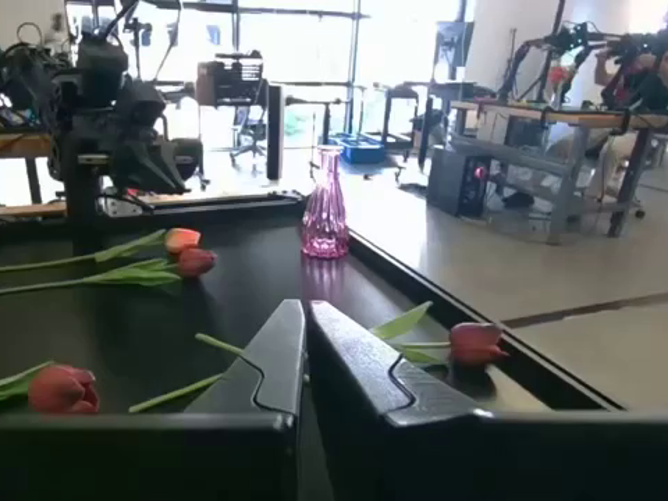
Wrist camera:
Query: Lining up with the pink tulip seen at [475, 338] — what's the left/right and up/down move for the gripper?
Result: Move the gripper 16.5 cm to the right and 15.5 cm down.
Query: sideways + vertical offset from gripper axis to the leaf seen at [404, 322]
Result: The sideways and vertical offset from the gripper's axis to the leaf seen at [404, 322] is 11.6 cm to the right and 16.2 cm down.
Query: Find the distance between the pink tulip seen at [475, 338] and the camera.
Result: That's 38.7 cm.
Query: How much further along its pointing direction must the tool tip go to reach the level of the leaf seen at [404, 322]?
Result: Something like 28.0 cm.
